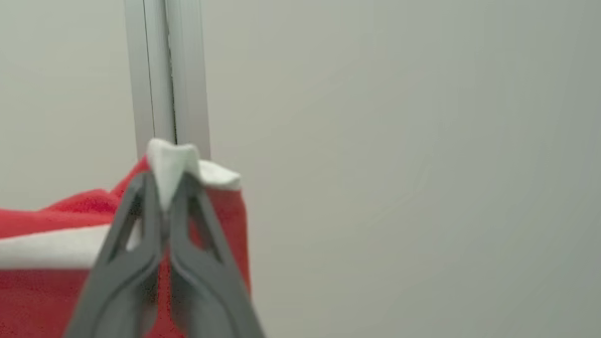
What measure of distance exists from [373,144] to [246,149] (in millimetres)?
108

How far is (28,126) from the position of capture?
1.437ft

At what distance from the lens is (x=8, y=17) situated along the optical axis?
0.426 metres

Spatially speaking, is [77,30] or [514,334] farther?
[514,334]

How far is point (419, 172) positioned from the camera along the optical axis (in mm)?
453

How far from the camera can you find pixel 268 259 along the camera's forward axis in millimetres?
458

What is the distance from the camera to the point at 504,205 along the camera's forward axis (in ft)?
1.501

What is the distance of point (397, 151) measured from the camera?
0.451 metres

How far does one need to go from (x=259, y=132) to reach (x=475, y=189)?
184mm

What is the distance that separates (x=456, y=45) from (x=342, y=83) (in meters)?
0.093

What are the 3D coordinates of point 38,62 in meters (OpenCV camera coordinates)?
(-0.250, -0.104, 0.432)

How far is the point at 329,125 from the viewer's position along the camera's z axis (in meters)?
0.447

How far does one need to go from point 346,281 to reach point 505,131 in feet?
0.587

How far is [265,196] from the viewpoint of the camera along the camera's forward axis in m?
0.451

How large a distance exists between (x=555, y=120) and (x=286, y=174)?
0.705 ft

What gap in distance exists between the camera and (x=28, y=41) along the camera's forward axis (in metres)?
0.429

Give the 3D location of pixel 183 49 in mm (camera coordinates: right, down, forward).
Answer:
(-105, -109, 436)

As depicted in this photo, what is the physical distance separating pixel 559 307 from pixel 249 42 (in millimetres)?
340

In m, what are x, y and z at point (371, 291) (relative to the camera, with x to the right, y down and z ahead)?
(0.059, 0.106, 0.463)
